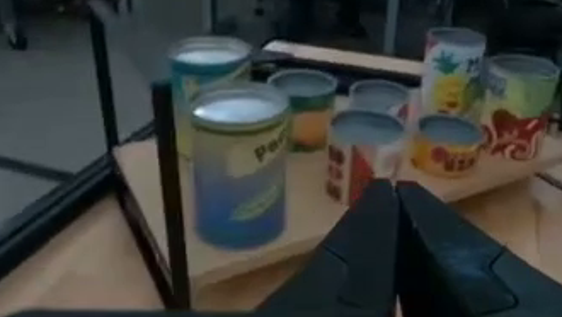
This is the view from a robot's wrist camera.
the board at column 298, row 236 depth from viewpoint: 40.7 centimetres.
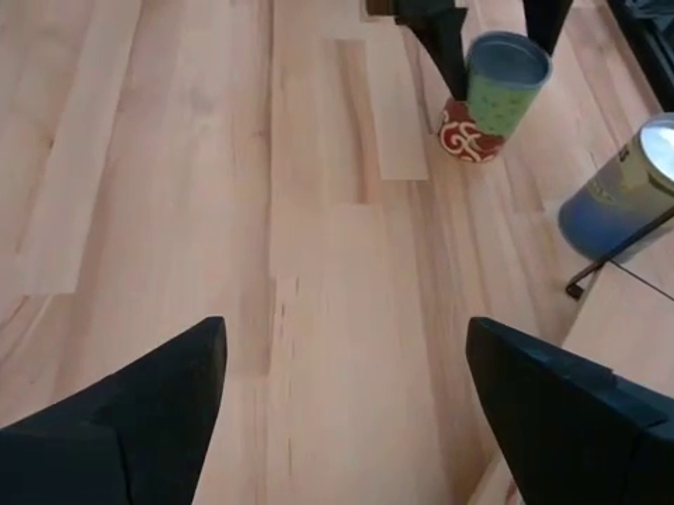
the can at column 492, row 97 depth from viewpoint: 35.0 centimetres.
